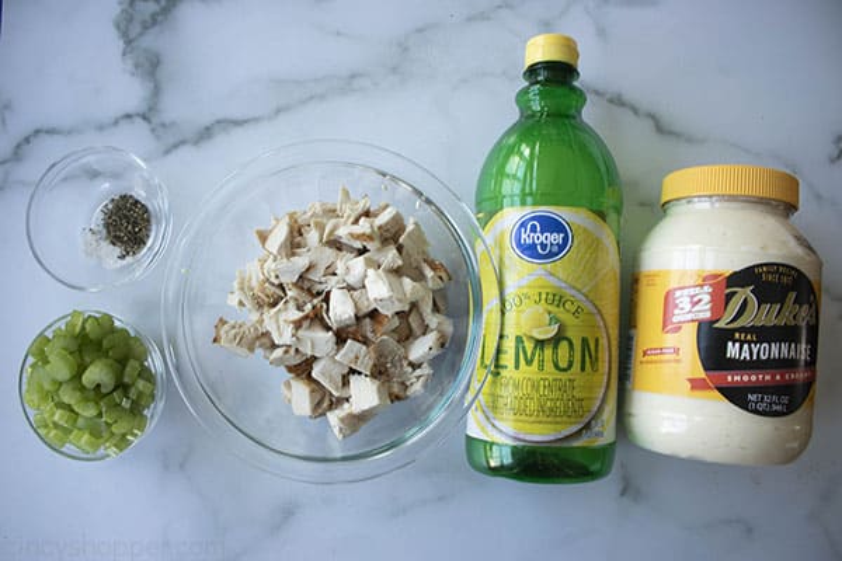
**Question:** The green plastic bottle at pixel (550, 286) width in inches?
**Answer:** 2.9 inches

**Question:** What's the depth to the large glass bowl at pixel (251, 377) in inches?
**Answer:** 22.3 inches

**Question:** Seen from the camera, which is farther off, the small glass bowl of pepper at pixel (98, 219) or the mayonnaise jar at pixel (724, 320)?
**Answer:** The small glass bowl of pepper

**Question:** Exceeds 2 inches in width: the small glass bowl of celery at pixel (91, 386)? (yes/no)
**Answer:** Yes

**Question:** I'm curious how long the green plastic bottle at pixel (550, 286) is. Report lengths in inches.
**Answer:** 9.7 inches

